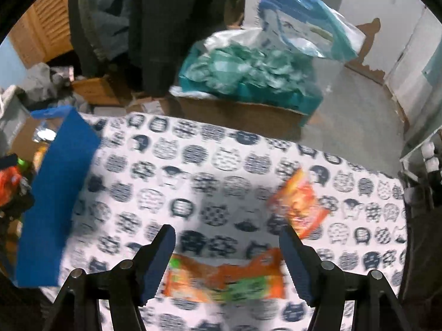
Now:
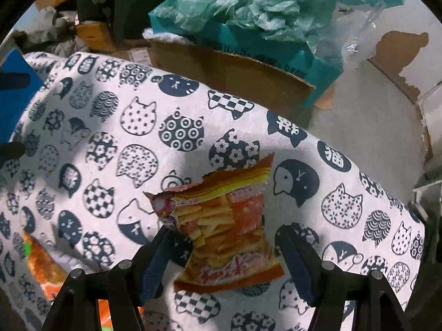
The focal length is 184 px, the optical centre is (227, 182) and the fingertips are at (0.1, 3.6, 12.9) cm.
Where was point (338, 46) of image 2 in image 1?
[318, 85]
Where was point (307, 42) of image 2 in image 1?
[299, 88]
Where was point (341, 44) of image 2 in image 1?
[320, 84]
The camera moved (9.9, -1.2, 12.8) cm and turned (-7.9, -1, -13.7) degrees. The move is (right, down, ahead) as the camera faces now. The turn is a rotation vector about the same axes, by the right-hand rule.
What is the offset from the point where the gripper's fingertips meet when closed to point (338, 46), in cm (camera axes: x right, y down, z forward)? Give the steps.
In image 1: (318, 85)
Lens distortion: too large to triangulate
Depth ≈ 15.9 cm
Right of the camera ≈ 14.7 cm
Down from the camera ≈ -18.0 cm
From the fingertips = (right, down, depth) - fingertips = (14.7, -18.0, 15.9) - (0.1, 3.6, 12.9) = (14.6, -21.6, 3.0) cm
Between the fingers? no
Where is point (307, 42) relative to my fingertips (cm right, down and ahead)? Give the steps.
In image 1: (299, 88)
Lens distortion: too large to triangulate
Depth ≈ 17.9 cm
Right of the camera ≈ 10.9 cm
Down from the camera ≈ -19.0 cm
From the fingertips = (right, down, depth) - fingertips = (10.9, -19.0, 17.9) - (0.1, 3.6, 12.9) = (10.8, -22.6, 5.0) cm
Between the fingers? no
